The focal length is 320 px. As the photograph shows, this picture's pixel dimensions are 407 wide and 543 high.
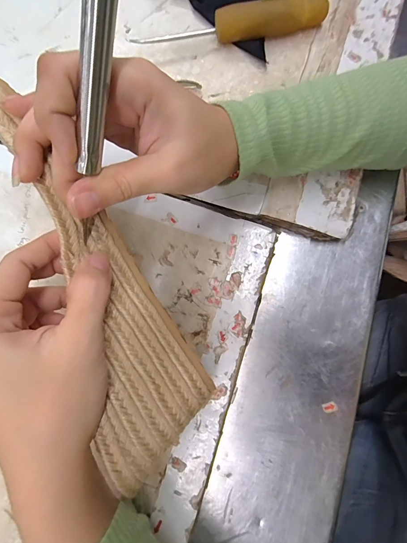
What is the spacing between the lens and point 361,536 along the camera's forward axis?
309mm

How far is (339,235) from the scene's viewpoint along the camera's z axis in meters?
0.253

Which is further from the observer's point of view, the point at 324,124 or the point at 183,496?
the point at 183,496

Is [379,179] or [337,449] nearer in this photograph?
[337,449]

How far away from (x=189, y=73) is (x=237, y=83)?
4.7 cm

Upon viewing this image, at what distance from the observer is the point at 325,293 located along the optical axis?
0.256 metres

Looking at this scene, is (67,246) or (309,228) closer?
(67,246)

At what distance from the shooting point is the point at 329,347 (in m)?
0.249

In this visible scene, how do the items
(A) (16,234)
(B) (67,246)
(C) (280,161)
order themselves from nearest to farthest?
(B) (67,246)
(C) (280,161)
(A) (16,234)

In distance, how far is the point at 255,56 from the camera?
27.7cm

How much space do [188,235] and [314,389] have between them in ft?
0.501

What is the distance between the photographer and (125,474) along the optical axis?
178mm

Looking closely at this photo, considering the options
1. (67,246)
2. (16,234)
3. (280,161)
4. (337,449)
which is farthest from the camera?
(16,234)

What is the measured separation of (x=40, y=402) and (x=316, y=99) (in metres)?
0.229

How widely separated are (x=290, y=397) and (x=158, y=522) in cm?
11.8

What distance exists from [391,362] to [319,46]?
34.7 cm

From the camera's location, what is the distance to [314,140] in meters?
0.200

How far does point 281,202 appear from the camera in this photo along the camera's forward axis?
0.256m

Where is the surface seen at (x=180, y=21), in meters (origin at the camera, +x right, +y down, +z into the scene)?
(-0.022, -0.250, 0.294)

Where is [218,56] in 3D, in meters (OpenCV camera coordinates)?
(0.015, -0.204, 0.281)

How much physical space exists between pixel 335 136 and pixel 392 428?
0.316 meters

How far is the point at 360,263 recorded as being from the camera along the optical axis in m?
0.258

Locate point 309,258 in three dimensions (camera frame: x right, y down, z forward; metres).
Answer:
(0.090, -0.012, 0.261)
